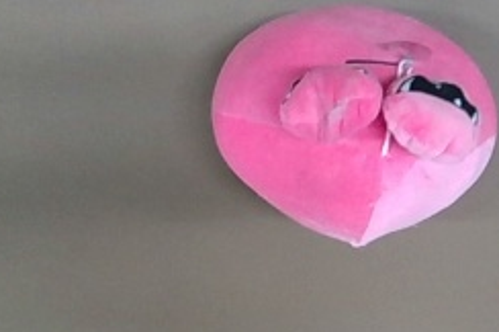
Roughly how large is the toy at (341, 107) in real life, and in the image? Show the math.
Physical size ~ 17.5 cm
Opposite edges: (247, 37), (458, 195)
Size in the image = sqrt((458 - 247)**2 + (195 - 37)**2) = 264 px
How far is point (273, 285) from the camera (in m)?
0.63
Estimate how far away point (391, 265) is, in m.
0.63
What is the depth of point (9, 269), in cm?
62.9
